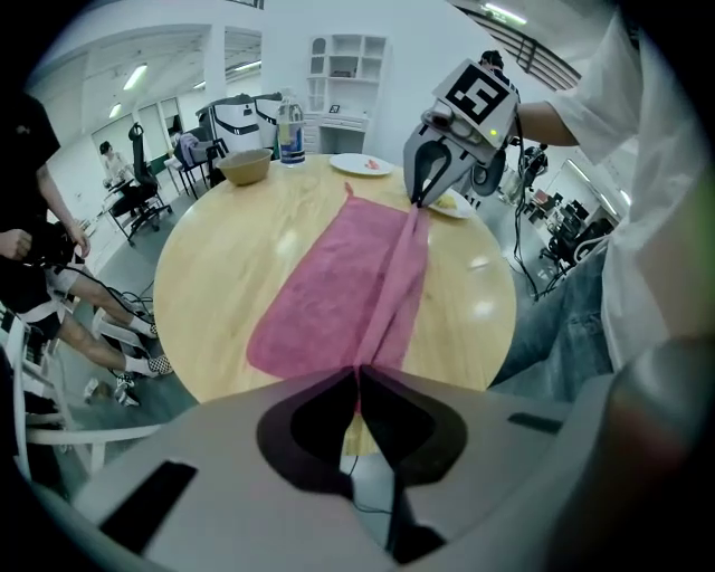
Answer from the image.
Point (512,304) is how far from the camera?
Roughly 19.3 cm.
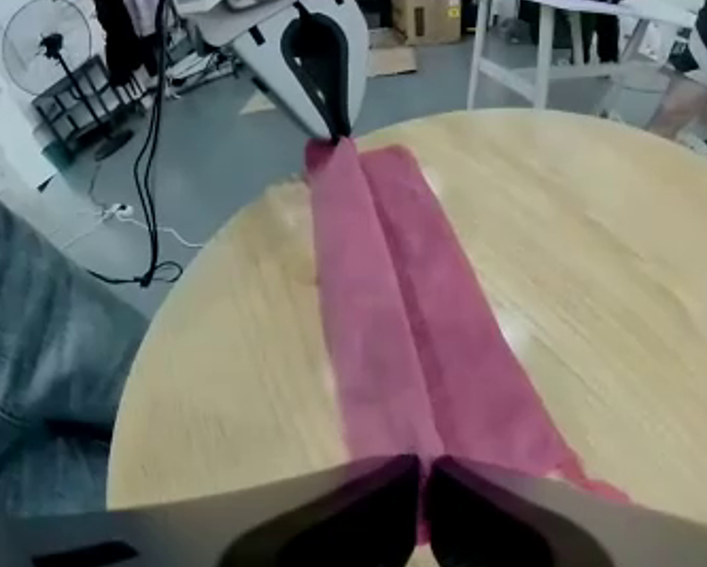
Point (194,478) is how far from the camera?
Roughly 15.2 cm.
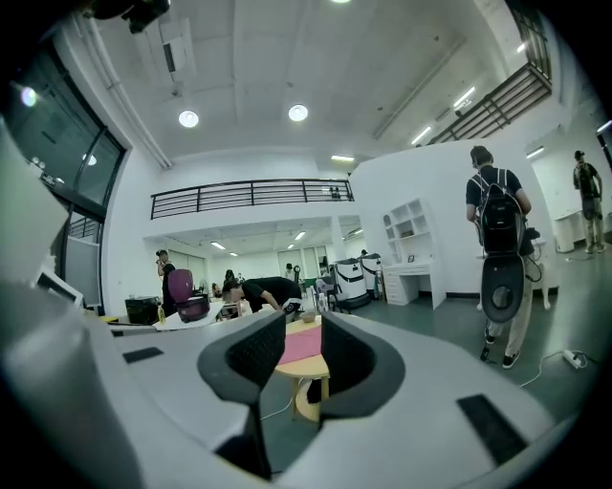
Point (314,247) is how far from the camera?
Roughly 625.3 cm.
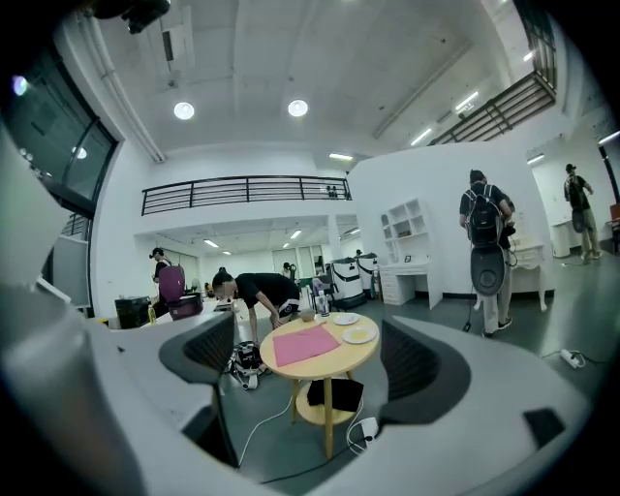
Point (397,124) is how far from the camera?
Roughly 386.9 cm.
